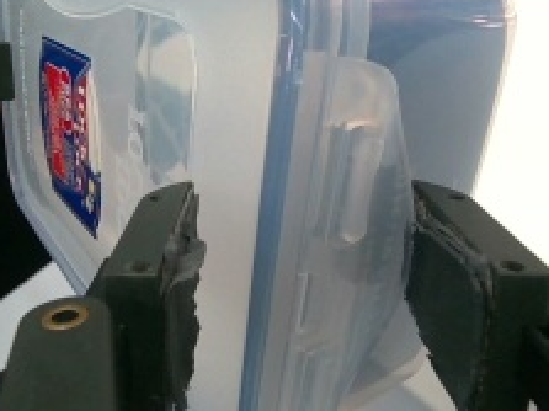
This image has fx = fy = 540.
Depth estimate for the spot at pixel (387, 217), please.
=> The spot at pixel (387, 217) sits about 9.5 cm away.
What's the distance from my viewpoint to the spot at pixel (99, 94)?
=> Looks like 16.5 cm.
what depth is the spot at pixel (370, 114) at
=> I'd estimate 8.5 cm.
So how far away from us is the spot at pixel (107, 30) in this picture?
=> That's 15.1 cm.
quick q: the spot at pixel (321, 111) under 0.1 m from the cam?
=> yes
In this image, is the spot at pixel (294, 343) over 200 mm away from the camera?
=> no
